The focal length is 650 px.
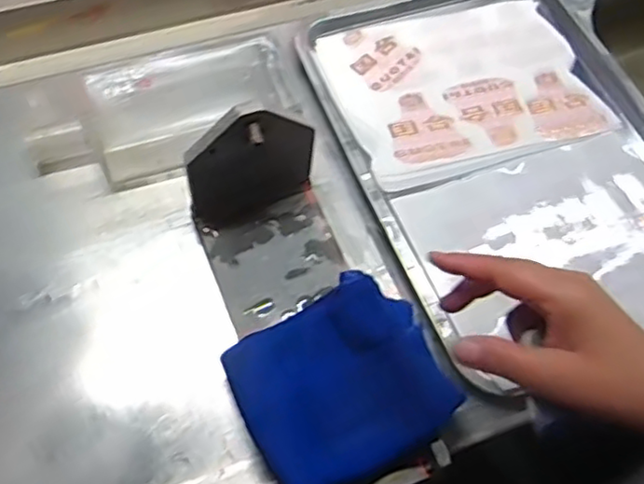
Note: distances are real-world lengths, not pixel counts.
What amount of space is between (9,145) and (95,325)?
18.2 cm

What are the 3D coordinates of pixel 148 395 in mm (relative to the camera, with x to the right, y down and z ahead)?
(-124, 109, 464)

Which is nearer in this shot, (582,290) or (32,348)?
(582,290)

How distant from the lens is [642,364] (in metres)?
0.370

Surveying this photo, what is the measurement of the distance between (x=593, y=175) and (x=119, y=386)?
432 mm

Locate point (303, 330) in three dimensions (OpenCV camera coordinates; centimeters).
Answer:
(-1.3, 6.0, 45.1)

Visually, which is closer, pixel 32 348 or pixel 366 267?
pixel 32 348

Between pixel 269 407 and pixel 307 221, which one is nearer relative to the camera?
pixel 269 407

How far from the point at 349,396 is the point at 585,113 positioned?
363mm

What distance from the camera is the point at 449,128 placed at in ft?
1.920

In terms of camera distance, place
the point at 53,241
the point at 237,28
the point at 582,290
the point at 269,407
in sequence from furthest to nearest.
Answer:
1. the point at 237,28
2. the point at 53,241
3. the point at 269,407
4. the point at 582,290

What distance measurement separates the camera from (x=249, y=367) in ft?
1.427

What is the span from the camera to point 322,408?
0.430 meters

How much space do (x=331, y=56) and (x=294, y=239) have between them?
0.193 metres

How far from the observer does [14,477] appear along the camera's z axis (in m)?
0.428

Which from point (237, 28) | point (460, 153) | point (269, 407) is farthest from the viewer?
point (237, 28)

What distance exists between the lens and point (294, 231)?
51.7cm

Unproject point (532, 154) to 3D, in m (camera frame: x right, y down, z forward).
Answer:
(0.187, -0.079, 0.581)

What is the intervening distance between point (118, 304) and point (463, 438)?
27.0 centimetres

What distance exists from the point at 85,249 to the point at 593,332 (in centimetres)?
36.7

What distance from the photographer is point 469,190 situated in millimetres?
557

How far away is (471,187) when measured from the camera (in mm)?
558

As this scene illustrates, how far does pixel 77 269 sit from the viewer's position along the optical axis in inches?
19.63
